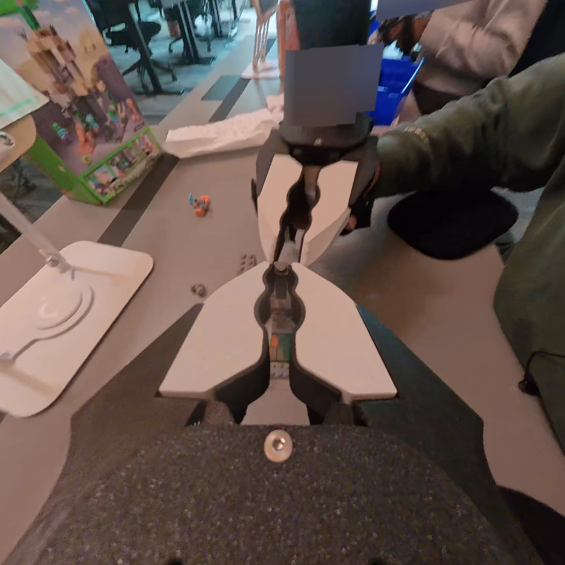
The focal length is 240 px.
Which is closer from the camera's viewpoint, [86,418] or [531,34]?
[86,418]

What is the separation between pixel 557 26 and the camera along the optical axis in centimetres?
62.9

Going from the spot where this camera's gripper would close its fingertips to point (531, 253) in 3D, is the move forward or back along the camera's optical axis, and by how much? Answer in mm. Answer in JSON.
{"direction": "forward", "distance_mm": 116}

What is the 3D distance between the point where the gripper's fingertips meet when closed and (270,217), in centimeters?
4.7

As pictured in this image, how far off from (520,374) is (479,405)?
0.195 ft

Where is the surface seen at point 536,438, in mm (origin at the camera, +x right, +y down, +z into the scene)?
(229, 141, 214)

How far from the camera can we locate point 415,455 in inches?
1.90

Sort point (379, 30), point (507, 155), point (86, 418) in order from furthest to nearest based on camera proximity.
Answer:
point (379, 30) > point (507, 155) > point (86, 418)

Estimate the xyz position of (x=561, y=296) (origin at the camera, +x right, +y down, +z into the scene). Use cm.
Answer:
(25.8, 1.3, 21.9)

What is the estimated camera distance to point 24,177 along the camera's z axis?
1785 millimetres

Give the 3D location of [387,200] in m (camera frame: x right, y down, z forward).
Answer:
(0.181, -0.140, 0.407)

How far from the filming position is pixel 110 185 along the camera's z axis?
1.436 ft

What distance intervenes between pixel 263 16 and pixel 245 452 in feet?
3.76

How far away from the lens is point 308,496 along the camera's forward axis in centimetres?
4.3

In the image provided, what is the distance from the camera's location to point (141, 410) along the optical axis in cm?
5.8

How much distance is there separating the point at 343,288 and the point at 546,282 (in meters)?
0.20

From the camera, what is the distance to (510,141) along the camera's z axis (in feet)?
0.96

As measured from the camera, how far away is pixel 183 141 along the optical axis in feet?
1.57

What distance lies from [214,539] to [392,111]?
720 mm

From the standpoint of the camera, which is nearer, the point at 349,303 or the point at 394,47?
the point at 349,303

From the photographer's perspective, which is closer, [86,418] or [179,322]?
[86,418]

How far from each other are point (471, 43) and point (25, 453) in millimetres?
1241

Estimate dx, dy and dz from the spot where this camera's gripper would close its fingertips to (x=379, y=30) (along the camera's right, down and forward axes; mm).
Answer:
(293, -750, 570)

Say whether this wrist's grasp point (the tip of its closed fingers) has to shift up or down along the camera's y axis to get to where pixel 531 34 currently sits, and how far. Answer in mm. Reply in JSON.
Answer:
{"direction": "up", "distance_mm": 678}

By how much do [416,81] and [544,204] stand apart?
829 millimetres

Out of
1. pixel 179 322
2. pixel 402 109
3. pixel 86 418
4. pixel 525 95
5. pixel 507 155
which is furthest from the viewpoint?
pixel 402 109

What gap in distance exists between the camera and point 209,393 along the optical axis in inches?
2.47
